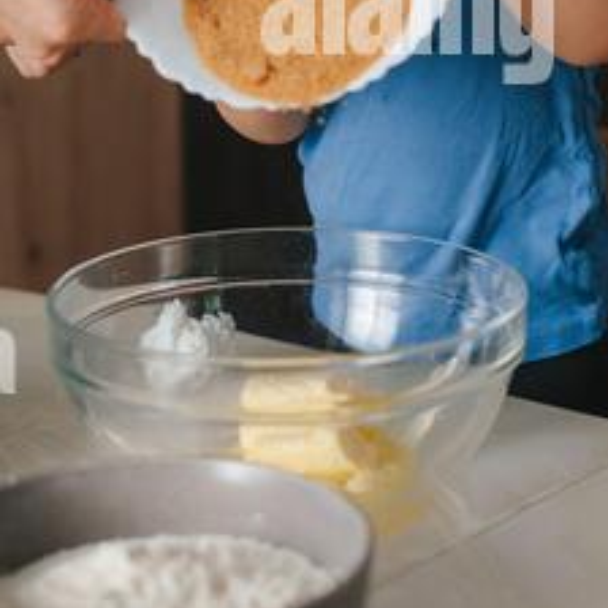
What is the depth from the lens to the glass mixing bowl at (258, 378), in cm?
124.1
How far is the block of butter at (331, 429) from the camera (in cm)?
120.9
